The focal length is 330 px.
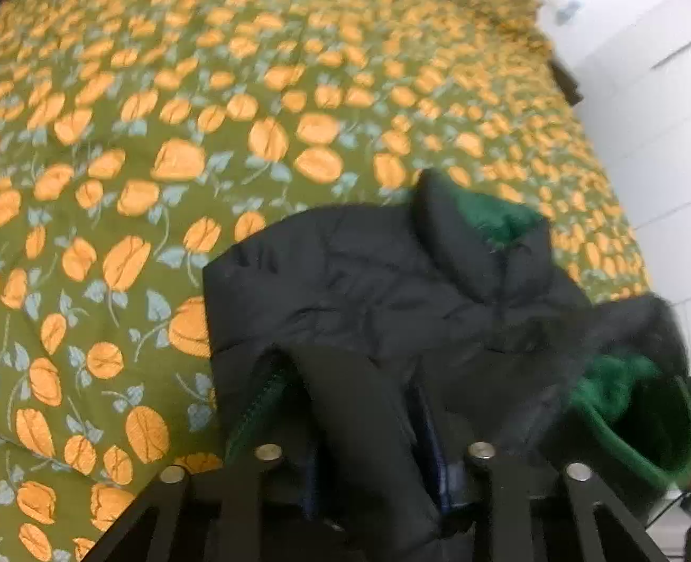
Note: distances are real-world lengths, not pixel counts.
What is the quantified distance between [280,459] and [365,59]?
20.85 inches

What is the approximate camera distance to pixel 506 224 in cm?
36.5

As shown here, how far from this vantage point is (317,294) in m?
0.24

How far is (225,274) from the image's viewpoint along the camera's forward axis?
9.11 inches

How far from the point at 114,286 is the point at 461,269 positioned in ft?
1.01

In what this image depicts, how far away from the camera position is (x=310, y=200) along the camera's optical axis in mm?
297

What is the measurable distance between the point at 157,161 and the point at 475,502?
0.32 m

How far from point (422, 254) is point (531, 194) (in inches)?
12.38

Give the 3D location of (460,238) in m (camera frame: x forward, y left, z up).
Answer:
(0.310, -0.114, 0.044)

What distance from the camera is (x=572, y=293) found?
385 millimetres

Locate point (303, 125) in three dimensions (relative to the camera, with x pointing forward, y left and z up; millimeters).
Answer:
(328, 48, 171)

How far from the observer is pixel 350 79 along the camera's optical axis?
388 mm

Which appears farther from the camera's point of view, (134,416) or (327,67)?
(327,67)

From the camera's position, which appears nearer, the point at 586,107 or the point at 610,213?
the point at 610,213

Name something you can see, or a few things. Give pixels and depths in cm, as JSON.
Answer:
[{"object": "flowered bedspread", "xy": [110, 168], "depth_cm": 22.8}, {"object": "black jacket", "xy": [385, 295], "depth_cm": 26.7}]

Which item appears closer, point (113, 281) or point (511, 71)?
point (113, 281)

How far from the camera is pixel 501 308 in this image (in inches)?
12.56

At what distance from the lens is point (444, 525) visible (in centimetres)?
6.4
